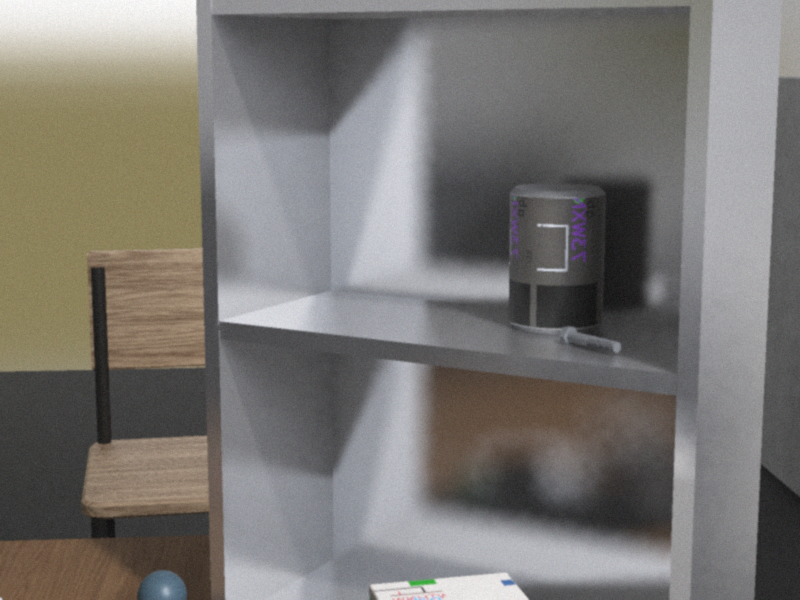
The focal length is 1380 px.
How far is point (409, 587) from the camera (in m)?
0.851
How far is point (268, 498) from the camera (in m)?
1.202
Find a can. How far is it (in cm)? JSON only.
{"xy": [556, 257], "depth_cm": 105.0}
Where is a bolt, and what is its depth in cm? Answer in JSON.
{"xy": [574, 338], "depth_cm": 101.6}
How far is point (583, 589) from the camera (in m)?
1.181
